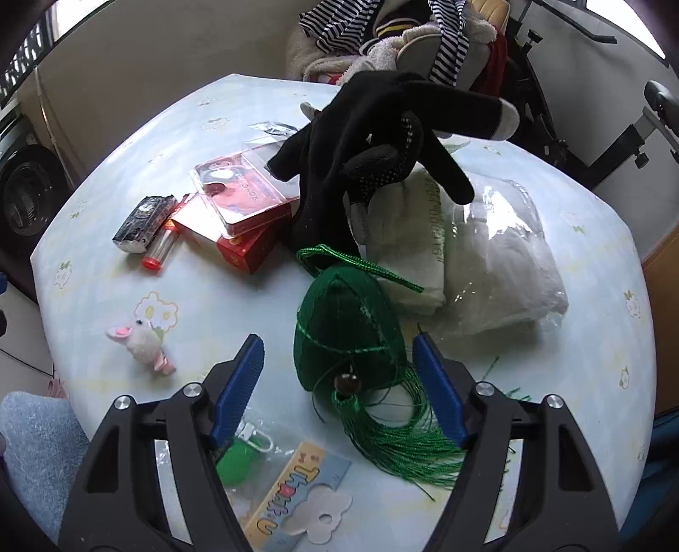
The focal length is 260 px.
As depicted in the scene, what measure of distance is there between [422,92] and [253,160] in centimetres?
16.3

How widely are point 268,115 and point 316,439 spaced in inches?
14.73

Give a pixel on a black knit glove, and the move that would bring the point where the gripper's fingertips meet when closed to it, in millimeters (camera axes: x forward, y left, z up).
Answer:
(374, 140), offset (-21, -15, 96)

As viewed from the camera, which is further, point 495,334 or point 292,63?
point 292,63

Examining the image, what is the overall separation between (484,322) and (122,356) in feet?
0.830

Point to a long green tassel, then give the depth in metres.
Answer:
[348, 335], 0.103 metres

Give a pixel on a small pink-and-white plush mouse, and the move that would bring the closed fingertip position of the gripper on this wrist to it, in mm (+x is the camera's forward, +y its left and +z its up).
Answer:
(141, 337), offset (-1, 128, -5)

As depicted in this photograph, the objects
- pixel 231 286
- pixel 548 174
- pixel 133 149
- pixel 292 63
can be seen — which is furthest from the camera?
pixel 292 63

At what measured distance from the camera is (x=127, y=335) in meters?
0.125

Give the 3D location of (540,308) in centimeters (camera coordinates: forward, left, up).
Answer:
(12.6, -12.4, -2.2)

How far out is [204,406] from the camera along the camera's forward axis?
0.207ft

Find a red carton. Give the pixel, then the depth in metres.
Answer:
(238, 244), 0.164 metres

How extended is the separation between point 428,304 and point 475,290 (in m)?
0.028

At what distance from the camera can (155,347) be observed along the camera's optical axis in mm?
134

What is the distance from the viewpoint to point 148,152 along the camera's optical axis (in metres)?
0.287

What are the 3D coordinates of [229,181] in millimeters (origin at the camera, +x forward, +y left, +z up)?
(189, 89, 73)

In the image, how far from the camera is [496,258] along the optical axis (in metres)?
0.124

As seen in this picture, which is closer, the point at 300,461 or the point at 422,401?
the point at 300,461

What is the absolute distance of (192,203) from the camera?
0.186 metres

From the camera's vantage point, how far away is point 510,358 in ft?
0.464

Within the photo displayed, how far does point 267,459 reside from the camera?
115 mm
